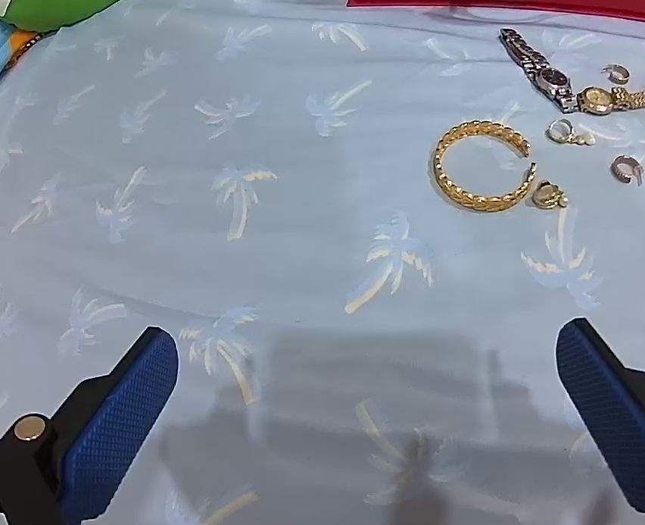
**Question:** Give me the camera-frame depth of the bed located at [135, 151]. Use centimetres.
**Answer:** The bed located at [135, 151] sits 31.0 centimetres from the camera.

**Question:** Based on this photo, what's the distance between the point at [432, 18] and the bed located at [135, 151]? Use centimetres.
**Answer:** Going straight from the point at [432, 18] to the bed located at [135, 151] covers 24.8 centimetres.

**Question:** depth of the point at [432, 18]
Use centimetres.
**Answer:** The point at [432, 18] sits 32.0 centimetres from the camera.

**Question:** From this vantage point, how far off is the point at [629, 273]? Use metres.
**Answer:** Looking through the camera, the point at [629, 273] is about 0.192 metres away.

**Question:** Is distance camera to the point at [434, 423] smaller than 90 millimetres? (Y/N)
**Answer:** N

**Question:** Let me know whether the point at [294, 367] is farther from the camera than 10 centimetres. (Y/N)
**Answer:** Y

